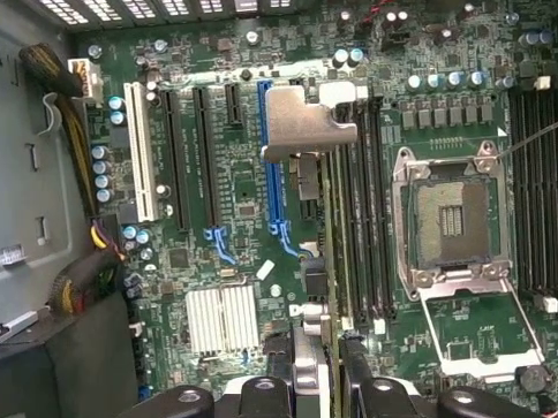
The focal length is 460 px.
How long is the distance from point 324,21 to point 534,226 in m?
0.19

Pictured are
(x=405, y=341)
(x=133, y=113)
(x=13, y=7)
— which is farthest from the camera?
(x=405, y=341)

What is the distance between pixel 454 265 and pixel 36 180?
257 millimetres

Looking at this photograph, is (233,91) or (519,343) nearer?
(233,91)

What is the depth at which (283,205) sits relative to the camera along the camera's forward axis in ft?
0.97

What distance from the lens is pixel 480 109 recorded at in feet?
0.96

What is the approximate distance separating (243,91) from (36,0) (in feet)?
0.40

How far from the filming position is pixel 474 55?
294 mm

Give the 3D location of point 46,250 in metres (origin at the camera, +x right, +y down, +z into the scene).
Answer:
(-0.123, 0.022, 0.240)

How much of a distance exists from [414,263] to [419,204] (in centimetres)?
3.9

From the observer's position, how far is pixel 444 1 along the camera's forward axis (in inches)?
10.82

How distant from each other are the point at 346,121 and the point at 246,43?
81 mm

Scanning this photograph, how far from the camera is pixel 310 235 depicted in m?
0.30

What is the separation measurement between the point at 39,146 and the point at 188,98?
0.305 ft

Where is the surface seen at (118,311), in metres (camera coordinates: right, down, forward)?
(-0.094, 0.060, 0.264)

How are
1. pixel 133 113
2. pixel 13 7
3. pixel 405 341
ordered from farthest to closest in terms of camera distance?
pixel 405 341 > pixel 133 113 > pixel 13 7

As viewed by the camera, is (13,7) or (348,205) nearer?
(13,7)

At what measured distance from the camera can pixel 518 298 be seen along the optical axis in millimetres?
306

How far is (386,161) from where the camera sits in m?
0.30

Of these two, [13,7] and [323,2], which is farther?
[323,2]

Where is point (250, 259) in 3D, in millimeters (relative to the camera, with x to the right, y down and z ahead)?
(-18, 33, 299)

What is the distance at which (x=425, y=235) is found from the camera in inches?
11.76

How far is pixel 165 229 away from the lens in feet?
0.97
